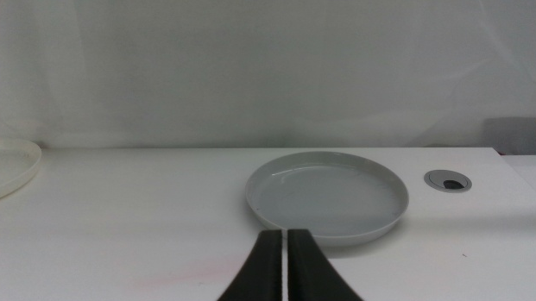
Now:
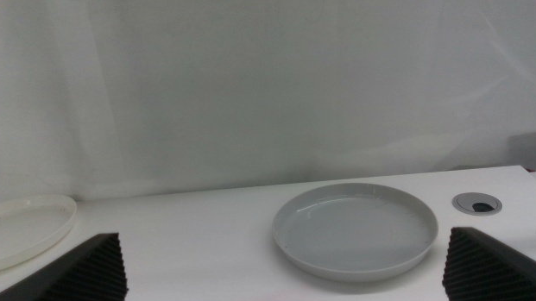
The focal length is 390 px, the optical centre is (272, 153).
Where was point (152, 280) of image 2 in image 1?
[117, 232]
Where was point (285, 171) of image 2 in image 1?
[262, 135]
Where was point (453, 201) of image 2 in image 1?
[425, 177]
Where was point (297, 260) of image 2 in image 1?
[268, 222]
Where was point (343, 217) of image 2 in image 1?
[316, 184]
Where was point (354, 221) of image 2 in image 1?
[327, 188]
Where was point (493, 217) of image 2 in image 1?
[462, 195]
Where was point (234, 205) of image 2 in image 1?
[207, 165]
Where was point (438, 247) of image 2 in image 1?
[406, 219]
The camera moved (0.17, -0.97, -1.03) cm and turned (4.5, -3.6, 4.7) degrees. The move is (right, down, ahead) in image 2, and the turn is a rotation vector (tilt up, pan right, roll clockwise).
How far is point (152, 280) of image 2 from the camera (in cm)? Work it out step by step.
Same point in image 1: (117, 232)
Lens distortion: small
Without the rotation = (117, 232) rotated by (-4.5, 3.6, -4.7) degrees = (150, 274)
Parallax in y = 274 - 280 = -6 px, too small to triangulate
Depth ≈ 42.9 cm
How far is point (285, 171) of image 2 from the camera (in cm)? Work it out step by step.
Same point in image 1: (262, 135)
Lens distortion: small
Without the rotation = (262, 135) rotated by (-4.5, 3.6, -4.7) degrees = (286, 165)
Parallax in y = 165 - 171 = -6 px, too small to triangulate
Depth ≈ 62.1 cm
